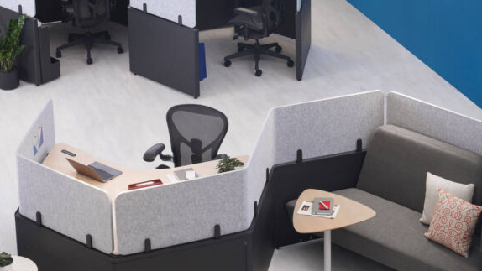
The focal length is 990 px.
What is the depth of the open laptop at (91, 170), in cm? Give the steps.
Endpoints: (66, 159), (114, 177)
Actual size ≈ 31.1 cm
Size in pixels = √((114 − 66)² + (177 − 159)²) = 51 px
Distance from the camera = focal length × actual size / size in pixels = 990 × 31.1 / 51 = 603.7 cm
